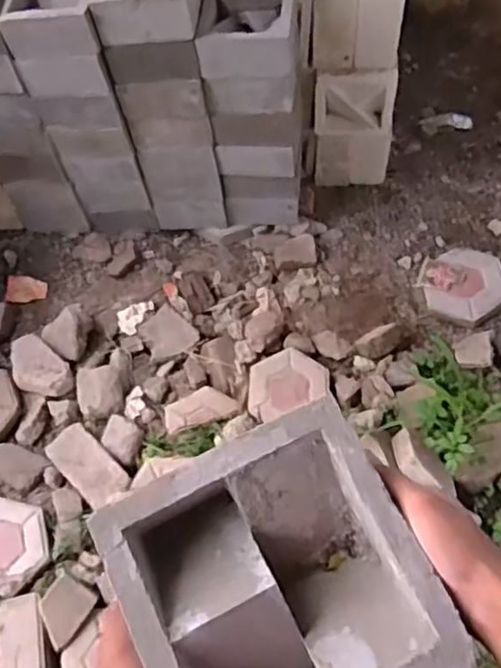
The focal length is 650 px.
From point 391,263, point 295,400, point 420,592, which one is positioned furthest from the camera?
point 391,263

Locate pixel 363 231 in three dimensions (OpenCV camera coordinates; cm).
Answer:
(32.6, -29.7, 188.9)

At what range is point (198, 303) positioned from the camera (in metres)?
1.809

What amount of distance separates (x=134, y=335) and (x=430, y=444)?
0.812 m

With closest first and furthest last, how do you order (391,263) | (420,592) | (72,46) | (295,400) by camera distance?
(420,592), (72,46), (295,400), (391,263)

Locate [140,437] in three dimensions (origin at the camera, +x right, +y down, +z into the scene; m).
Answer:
(-0.273, 0.254, 1.600)

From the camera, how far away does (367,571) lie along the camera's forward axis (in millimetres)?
481

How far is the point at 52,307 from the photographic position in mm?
1789

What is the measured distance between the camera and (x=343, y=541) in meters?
0.495

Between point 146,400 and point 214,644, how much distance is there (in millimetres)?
1256

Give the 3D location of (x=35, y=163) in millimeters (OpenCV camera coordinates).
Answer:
(-576, -458, 1711)

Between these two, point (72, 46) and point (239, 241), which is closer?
point (72, 46)

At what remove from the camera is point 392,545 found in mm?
443

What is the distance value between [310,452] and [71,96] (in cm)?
129.3

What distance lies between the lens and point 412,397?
62.26 inches

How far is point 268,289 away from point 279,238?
0.503 ft

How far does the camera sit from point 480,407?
160.8 centimetres

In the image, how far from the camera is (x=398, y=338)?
1.669 metres

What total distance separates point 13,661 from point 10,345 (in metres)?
0.757

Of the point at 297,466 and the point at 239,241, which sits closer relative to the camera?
the point at 297,466

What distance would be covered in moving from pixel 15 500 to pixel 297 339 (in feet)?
2.663

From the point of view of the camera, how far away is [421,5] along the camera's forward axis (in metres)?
2.175

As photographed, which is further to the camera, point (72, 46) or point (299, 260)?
point (299, 260)
